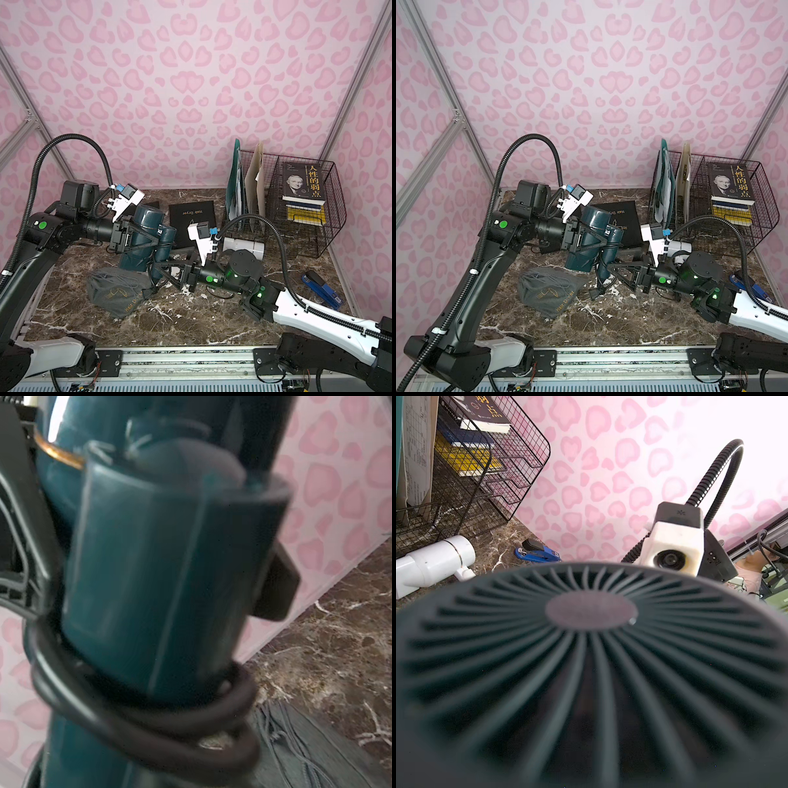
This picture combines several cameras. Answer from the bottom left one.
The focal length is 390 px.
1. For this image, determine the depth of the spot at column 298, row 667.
around 651mm
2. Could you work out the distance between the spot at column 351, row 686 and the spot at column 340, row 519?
around 345mm
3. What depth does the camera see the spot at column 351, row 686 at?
around 583mm
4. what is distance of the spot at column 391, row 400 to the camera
around 789mm
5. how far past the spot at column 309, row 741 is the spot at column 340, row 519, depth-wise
around 412mm
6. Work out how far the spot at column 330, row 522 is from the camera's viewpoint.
around 820mm
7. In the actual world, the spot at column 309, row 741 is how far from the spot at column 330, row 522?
around 495mm
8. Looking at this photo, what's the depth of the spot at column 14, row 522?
around 94mm
